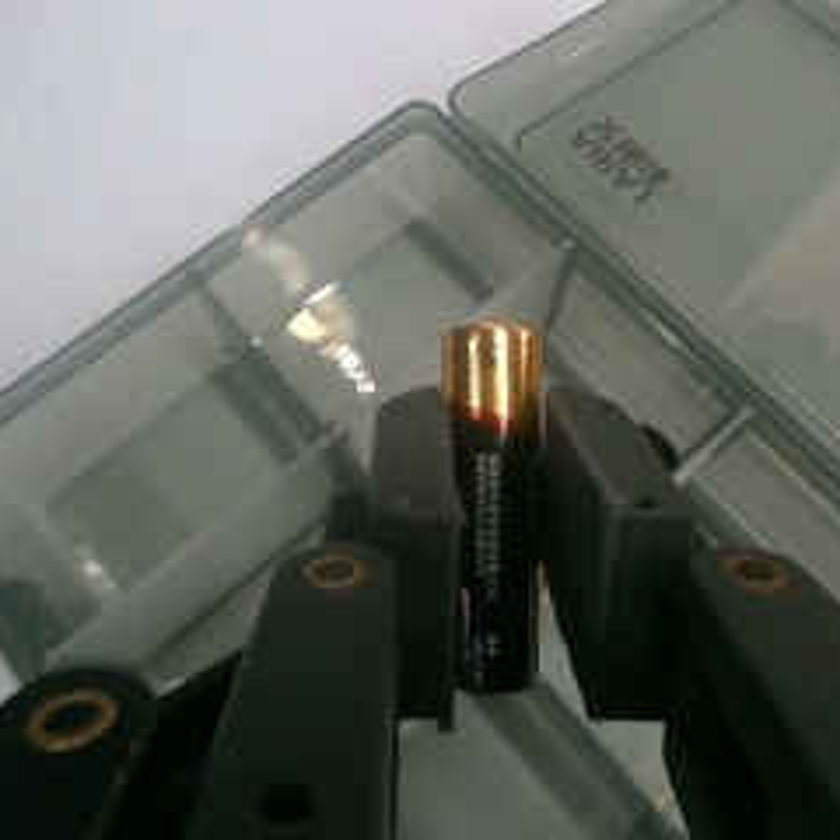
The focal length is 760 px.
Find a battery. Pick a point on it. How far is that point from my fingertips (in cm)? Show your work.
Where the fingertips would meet: at (482, 463), depth ≈ 11.2 cm
Battery: at (491, 351), depth ≈ 10.0 cm
Ahead = object depth - fingertip depth = 10.0 - 11.2 = -1.2 cm
Right of the fingertips ≈ 0.0 cm
Down from the fingertips ≈ -1.5 cm
Straight-line distance = sqrt(ahead^2 + right^2 + down^2) = sqrt((-1.2)^2 + 0.0^2 + (-1.5)^2) = 1.9 cm
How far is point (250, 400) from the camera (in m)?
0.188
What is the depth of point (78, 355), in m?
0.150
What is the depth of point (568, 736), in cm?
16.0
